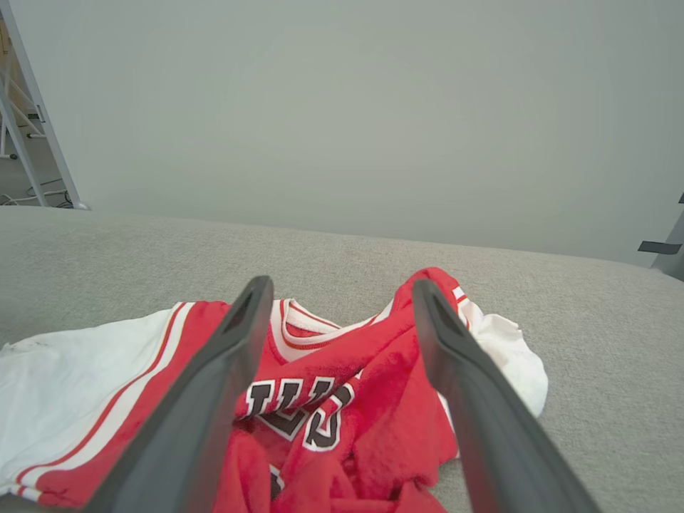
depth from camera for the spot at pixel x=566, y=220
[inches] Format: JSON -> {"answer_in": 24}
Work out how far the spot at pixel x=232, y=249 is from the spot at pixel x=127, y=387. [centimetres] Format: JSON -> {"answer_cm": 19}
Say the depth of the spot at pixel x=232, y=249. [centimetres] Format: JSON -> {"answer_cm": 38}
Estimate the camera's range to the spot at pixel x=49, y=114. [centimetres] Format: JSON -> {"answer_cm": 66}
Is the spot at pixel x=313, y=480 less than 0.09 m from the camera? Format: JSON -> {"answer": false}
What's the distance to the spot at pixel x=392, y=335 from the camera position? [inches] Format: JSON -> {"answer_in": 9}
